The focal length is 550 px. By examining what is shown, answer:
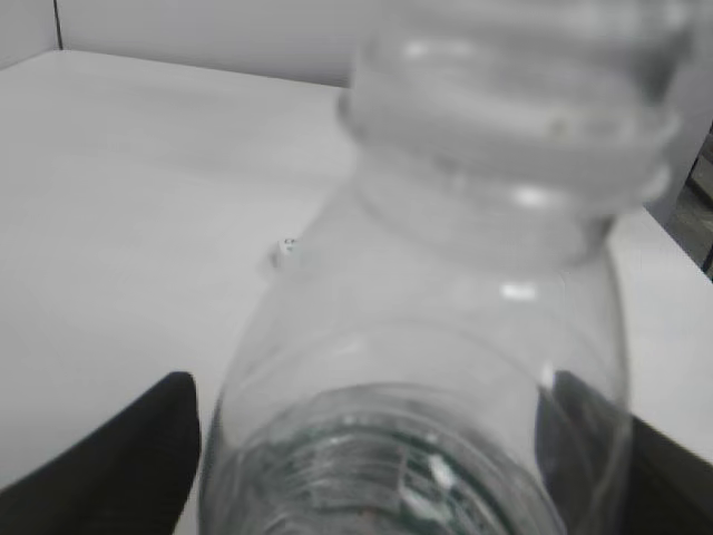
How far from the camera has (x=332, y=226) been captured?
0.341 meters

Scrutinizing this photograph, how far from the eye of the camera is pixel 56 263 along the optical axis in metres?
0.282

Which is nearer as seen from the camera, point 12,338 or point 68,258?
point 12,338

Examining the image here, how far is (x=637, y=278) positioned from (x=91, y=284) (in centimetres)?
32.0

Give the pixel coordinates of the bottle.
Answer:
[446,334]

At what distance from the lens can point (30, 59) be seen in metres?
0.567

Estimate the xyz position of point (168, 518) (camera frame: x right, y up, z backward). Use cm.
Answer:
(-3.3, -4.7, -9.7)

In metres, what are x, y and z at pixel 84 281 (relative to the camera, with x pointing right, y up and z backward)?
(-0.135, -0.016, -0.273)

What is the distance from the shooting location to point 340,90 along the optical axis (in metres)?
0.621

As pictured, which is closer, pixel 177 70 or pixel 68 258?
pixel 68 258

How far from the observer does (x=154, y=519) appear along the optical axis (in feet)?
0.298

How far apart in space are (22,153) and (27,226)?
103mm

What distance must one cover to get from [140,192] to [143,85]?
9.05 inches

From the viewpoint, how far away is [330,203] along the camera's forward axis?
1.238 ft

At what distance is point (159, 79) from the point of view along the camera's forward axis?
22.08 inches

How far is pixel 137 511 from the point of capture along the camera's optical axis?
85mm

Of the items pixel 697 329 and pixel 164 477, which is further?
pixel 697 329

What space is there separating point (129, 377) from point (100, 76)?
420mm
